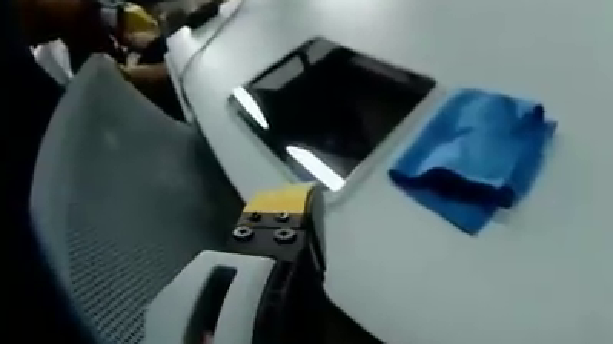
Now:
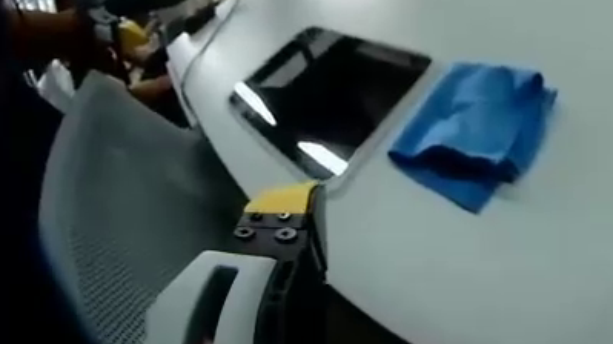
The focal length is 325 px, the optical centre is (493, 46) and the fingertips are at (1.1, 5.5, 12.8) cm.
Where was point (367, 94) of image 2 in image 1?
[365, 106]
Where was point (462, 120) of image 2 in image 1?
[464, 145]
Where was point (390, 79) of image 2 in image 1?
[390, 95]
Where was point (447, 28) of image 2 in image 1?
[451, 50]
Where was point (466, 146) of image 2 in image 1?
[467, 170]
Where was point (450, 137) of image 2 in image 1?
[452, 160]
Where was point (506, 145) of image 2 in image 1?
[506, 171]
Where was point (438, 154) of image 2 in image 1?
[439, 176]
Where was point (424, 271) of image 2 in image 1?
[421, 288]
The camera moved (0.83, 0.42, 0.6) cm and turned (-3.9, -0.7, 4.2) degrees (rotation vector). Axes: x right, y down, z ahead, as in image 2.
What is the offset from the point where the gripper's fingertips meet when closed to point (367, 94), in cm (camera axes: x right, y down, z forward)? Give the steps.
Same point in image 1: (365, 106)
Lens distortion: small
Without the rotation = (365, 106) rotated by (3.9, 0.7, -4.2) degrees = (375, 92)
Disparity in x = 375 − 367 = 8 px, too small to triangulate
Depth ≈ 27.6 cm
Right of the camera ≈ -11.3 cm
Down from the camera ≈ 4.3 cm
Offset = (right, down, depth) − fingertips = (-11.3, 4.3, 27.6) − (1.1, 5.5, 12.8) = (-12.4, -1.2, 14.8) cm
Would the fingertips close on that exact spot? no
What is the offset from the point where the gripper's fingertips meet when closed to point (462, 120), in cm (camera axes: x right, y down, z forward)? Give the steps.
Same point in image 1: (464, 145)
Lens distortion: too large to triangulate
Depth ≈ 21.9 cm
Right of the camera = (x − centre x) × depth ÷ focal length = (462 − 493) × 21.9 ÷ 325 = -2.1 cm
Down from the camera = (y − centre y) × depth ÷ focal length = (120 − 46) × 21.9 ÷ 325 = 5.0 cm
Offset = (right, down, depth) − fingertips = (-2.1, 5.0, 21.9) − (1.1, 5.5, 12.8) = (-3.2, -0.5, 9.1) cm
Would the fingertips close on that exact spot? no
